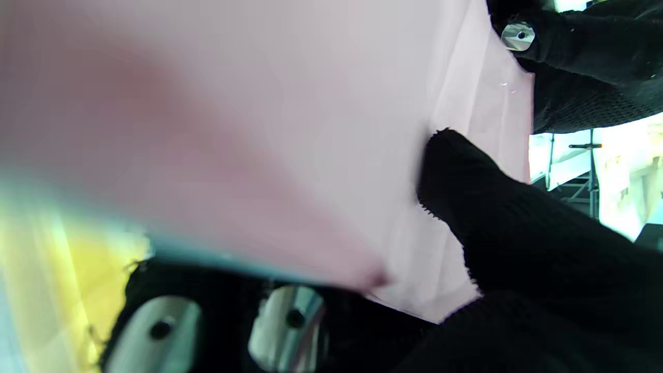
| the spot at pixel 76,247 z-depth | 34 cm |
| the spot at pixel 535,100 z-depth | 17 cm |
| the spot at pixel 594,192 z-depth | 119 cm |
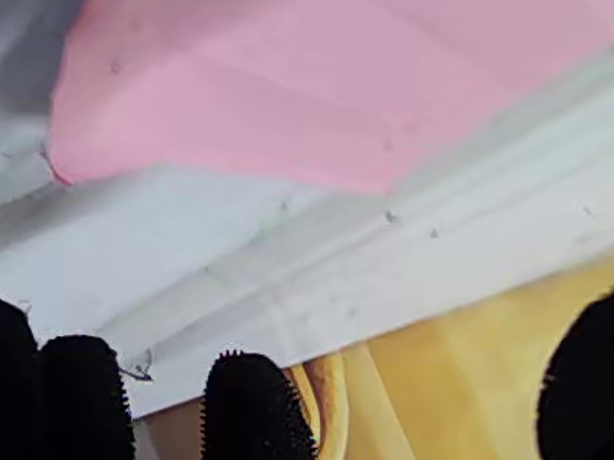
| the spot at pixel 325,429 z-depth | 44 cm |
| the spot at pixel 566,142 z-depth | 29 cm |
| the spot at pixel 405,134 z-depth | 23 cm |
